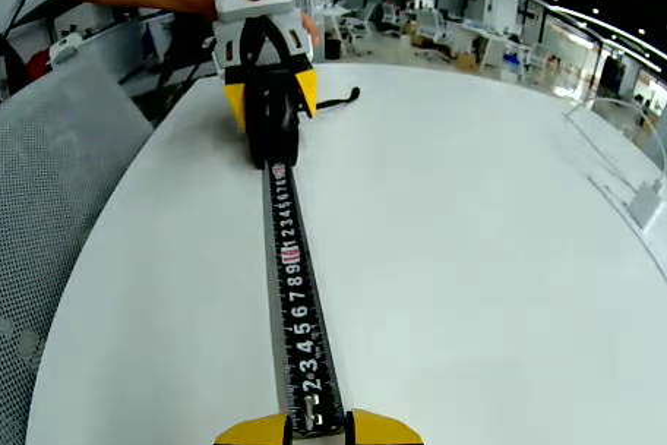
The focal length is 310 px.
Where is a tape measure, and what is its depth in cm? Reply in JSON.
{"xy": [313, 398], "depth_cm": 12.2}
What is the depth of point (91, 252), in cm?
19.7
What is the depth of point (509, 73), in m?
3.081
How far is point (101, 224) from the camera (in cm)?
21.8
